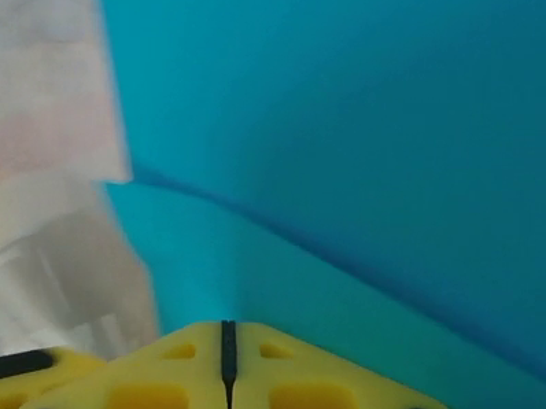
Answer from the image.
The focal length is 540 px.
To get my fingers lined up with the paper at (406, 65), which way and how far do I move sideways, in cm? Roughly 2.0 centimetres right.
How far away does the paper at (406, 65) sit from the point where this was shot, in cm? Depth: 6.1 centimetres.
My hand camera: how far up or down to the paper at (406, 65) from my aim, in cm? That's 5.4 centimetres up, gripper frame.
